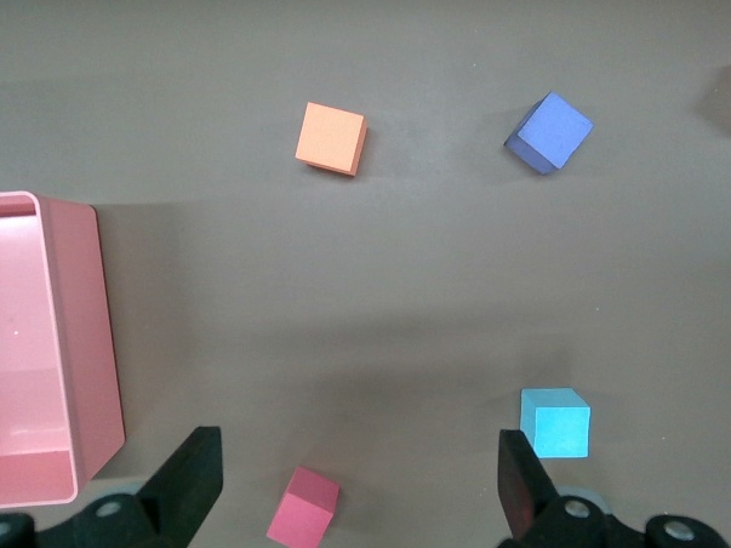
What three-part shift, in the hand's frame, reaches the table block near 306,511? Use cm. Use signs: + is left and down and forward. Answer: (8.7, 24.9, 34.1)
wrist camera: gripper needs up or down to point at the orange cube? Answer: up
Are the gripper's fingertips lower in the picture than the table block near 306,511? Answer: no
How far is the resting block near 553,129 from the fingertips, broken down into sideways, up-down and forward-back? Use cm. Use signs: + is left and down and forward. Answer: (-17.8, -17.2, 34.1)
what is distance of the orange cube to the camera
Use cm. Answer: 48.7
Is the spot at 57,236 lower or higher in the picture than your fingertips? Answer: higher
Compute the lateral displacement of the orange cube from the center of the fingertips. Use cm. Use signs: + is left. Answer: 5.1
